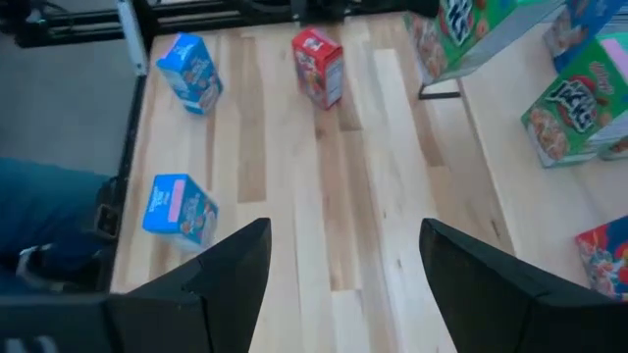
> Pulling the green box at x=476, y=25 to centre it in the picture: is the leading edge its right or left side?
left
> Would panning the wrist camera slightly right bring the blue box at x=182, y=210 nearer the image centre?
no
